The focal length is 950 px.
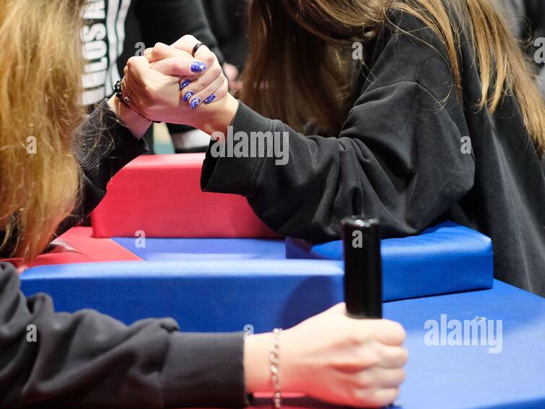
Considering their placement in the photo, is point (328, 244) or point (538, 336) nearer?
point (538, 336)

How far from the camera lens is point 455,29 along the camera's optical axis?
4.82ft

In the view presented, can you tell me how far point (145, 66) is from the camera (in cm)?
141

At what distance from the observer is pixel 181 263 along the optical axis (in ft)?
3.94

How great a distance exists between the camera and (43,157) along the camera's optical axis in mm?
1067

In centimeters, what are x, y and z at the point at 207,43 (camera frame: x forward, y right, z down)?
(217, -15, -37)

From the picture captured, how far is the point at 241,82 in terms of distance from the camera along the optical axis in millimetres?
1870

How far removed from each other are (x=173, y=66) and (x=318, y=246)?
34cm

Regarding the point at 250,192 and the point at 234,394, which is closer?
the point at 234,394

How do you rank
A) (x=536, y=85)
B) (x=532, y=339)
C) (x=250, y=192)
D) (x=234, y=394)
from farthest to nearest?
(x=536, y=85), (x=250, y=192), (x=532, y=339), (x=234, y=394)

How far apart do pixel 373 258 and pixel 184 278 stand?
0.94ft

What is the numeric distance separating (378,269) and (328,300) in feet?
0.72

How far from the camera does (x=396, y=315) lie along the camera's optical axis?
124 cm

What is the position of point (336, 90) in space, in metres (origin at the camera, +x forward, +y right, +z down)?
(1.75, 0.12, -0.21)

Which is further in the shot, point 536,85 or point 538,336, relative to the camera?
point 536,85

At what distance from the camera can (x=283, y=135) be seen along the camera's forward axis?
1384mm

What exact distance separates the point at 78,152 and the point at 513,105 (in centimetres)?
70

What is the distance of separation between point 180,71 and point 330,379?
600 millimetres

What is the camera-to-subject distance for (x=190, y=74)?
1383 millimetres

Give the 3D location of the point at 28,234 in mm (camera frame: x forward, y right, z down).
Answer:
(1164, -301, 37)

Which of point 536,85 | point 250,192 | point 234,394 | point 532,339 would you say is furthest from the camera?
point 536,85

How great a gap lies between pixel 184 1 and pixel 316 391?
1.37 m

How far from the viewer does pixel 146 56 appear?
143cm
